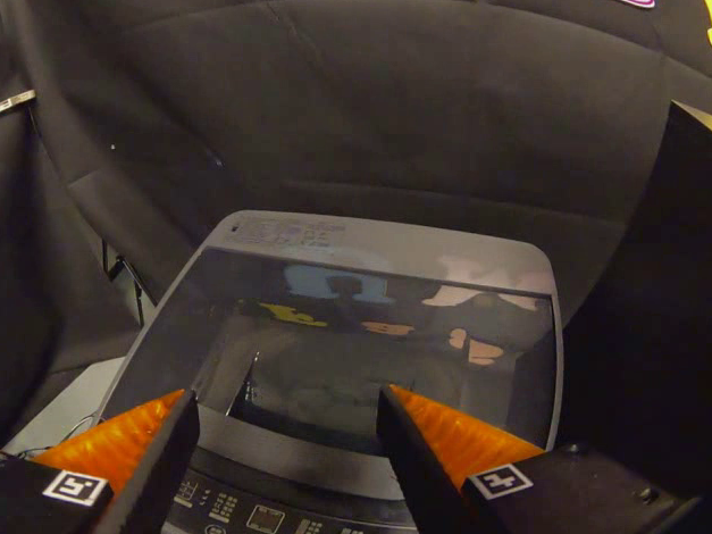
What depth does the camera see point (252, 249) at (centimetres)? ~34.7 centimetres.
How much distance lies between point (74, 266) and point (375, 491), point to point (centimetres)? ~104.0 centimetres.
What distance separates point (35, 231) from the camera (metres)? ~0.672 metres.
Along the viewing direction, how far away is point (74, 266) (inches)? ~32.9 inches.
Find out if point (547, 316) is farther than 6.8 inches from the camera Yes.
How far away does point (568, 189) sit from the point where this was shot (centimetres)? ~55.6 centimetres.
